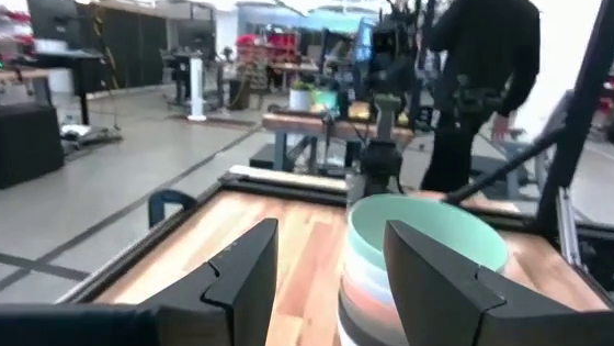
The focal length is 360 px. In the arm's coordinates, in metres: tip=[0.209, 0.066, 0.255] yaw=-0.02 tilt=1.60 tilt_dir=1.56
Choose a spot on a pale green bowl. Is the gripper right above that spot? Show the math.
Pale green bowl: at (445, 222)
Going straight down, the gripper lands: below the image
Gap right in the image: about 0.154 m
Gap up in the image: about 0.264 m
Image right, in the arm's axes = (cos(yaw), sin(yaw)) = (cos(-0.02), sin(-0.02)) = (1.000, -0.020)
Image up, in the arm's axes = (-sin(yaw), cos(yaw)) = (0.020, 1.000)
Move = gap right * image right + gap up * image up = 0.154 * (1.000, -0.020) + 0.264 * (0.020, 1.000) = (0.159, 0.261) m
New position = tip + move = (0.209, 0.066) + (0.159, 0.261) = (0.368, 0.327) m
Length of the move = sqrt(0.159^2 + 0.261^2) = 0.306 m
Lined up (within 0.02 m)? 0.306 >= 0.02, so no
